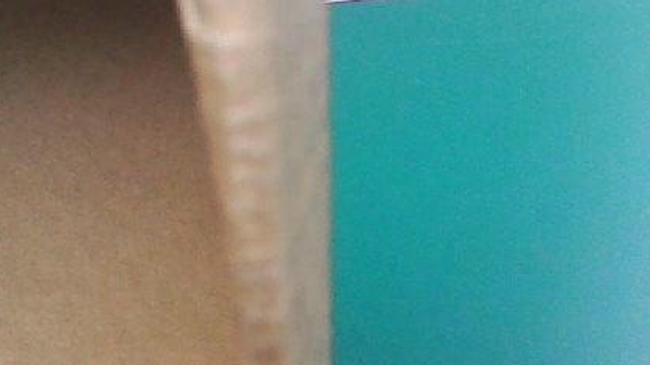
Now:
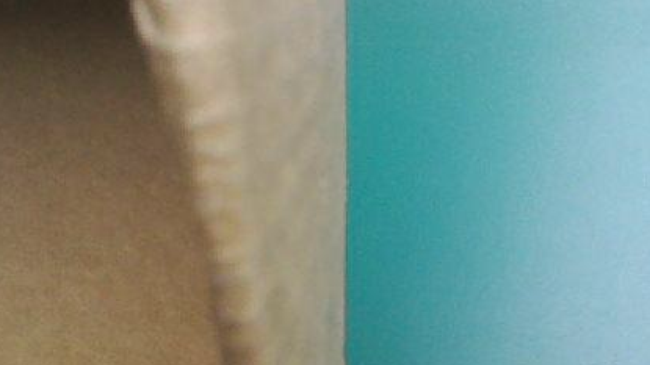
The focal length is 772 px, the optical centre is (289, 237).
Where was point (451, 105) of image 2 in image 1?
[590, 89]
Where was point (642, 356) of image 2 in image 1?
out of view
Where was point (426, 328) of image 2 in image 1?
[567, 284]
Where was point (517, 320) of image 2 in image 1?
out of view
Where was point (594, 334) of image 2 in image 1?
out of view
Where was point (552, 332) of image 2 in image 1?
out of view
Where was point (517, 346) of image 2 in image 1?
out of view
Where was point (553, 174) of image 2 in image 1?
out of view
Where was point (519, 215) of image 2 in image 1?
out of view
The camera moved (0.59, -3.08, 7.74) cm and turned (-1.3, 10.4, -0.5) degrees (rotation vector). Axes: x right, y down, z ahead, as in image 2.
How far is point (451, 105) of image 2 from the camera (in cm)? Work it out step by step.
In image 1: (590, 89)
Lens distortion: small
With the camera's turn undone = (590, 89) rotated by (1.3, -10.4, 0.5) degrees = (440, 81)
Parallax in y = 81 − 105 = -24 px
Pixels from centre = 81 − 237 = -156 px
Depth = (focal length × move down − pixels from centre × move ahead) ÷ parallax = (772 × (-3.08) − (-156) × 7.74) ÷ (-24) = (-2377.76 − (-1207.44)) ÷ (-24) = -1170.32 ÷ (-24) = 48.8 cm
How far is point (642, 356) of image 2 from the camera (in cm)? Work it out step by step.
In image 1: out of view, so can't triangulate
Depth by eye ≈ 36.7 cm
